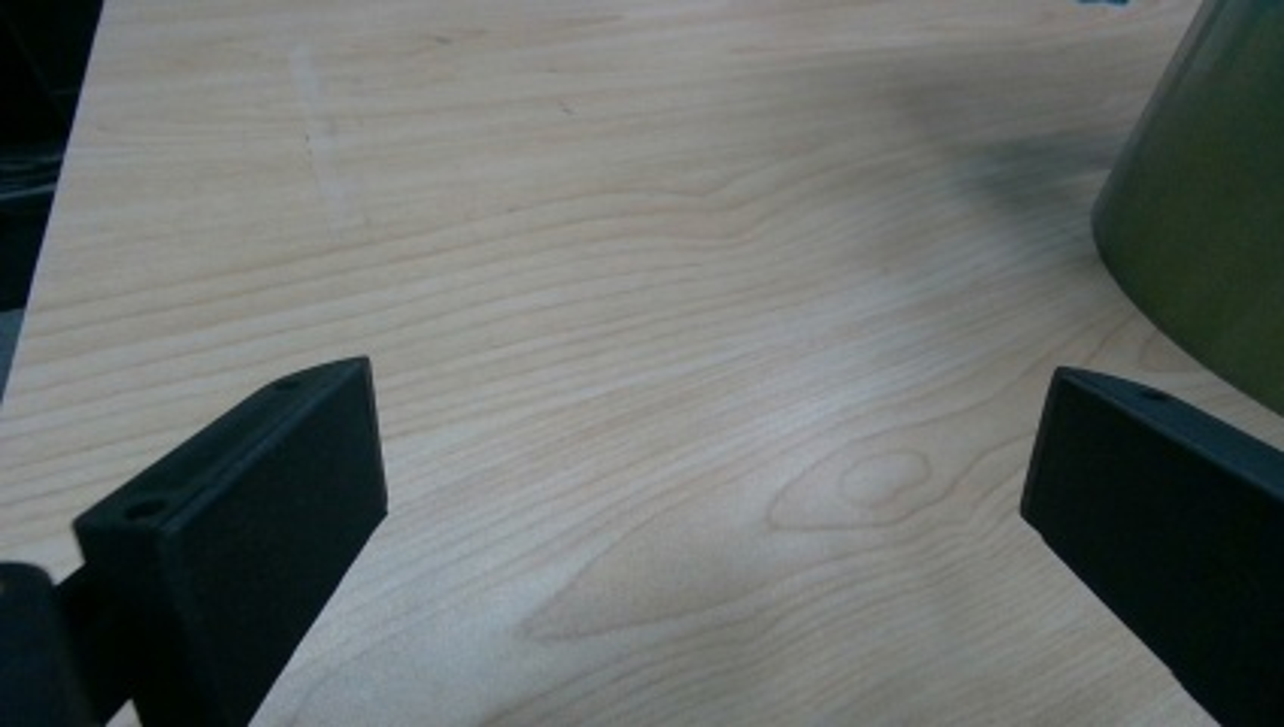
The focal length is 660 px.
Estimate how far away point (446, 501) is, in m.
0.145
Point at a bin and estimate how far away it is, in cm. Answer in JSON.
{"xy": [1212, 213], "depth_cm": 17.9}
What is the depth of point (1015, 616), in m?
0.134
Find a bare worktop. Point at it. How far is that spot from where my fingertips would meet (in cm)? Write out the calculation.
Where the fingertips would meet: at (698, 407), depth: about 11.4 cm
Bare worktop: at (604, 301), depth: about 19.2 cm
Forward = object depth - fingertip depth = 19.2 - 11.4 = 7.8 cm
Right of the fingertips: about -2.1 cm
Down from the fingertips: about -2.6 cm
Straight-line distance = sqrt(forward^2 + right^2 + down^2) = sqrt(7.8^2 + (-2.1)^2 + (-2.6)^2) = 8.5 cm
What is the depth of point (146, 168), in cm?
22.5
